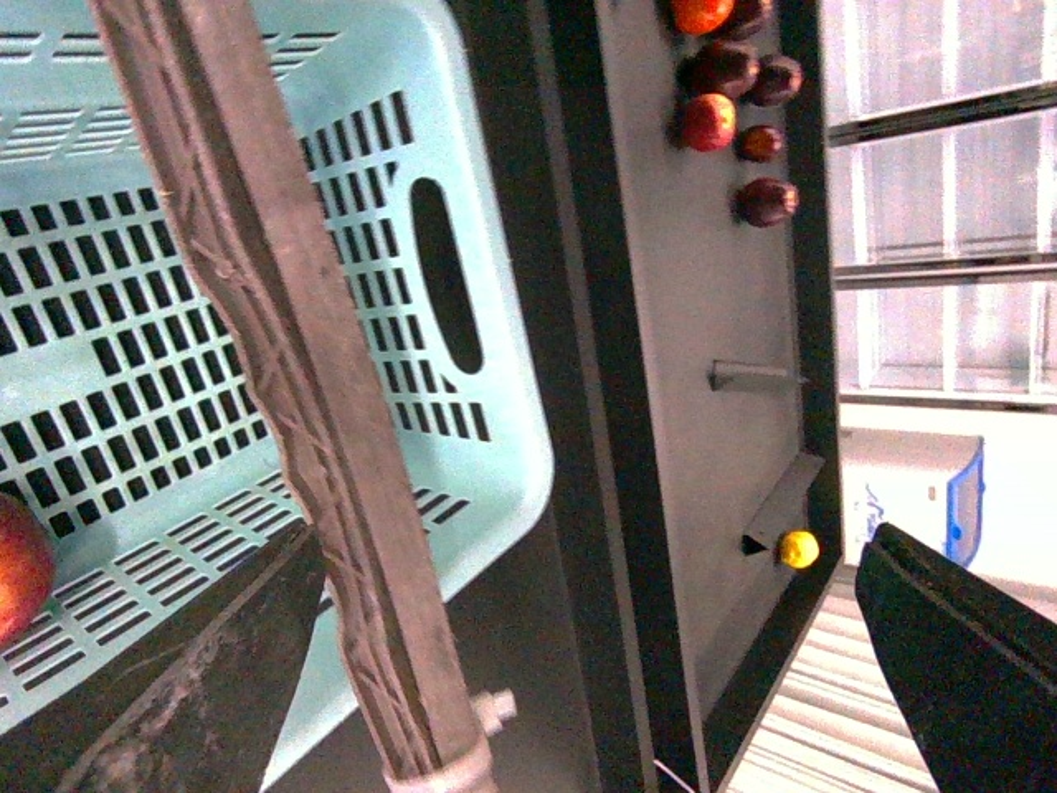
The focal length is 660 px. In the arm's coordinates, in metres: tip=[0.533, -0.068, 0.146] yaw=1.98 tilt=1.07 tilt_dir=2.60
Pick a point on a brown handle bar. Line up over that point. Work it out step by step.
Brown handle bar: pixel (298, 397)
Where the gripper would land: (278, 498)
Gap right in the image ≈ 0.001 m
Gap up in the image ≈ 0.022 m
Image right, in the arm's axes = (cos(yaw), sin(yaw)) = (cos(1.98), sin(1.98)) = (-0.398, 0.917)
Image up, in the arm's axes = (-sin(yaw), cos(yaw)) = (-0.917, -0.398)
Move = gap right × image right + gap up × image up = 0.001 × (-0.398, 0.917) + 0.022 × (-0.917, -0.398) = (-0.021, -0.008) m
Target = tip + move = (0.533, -0.068) + (-0.021, -0.008) = (0.512, -0.076) m
Distance to move = √((-0.021)² + (-0.008)²) = 0.022 m
Lined up before the move (within 0.02 m)? 0.022 ≥ 0.02, so no
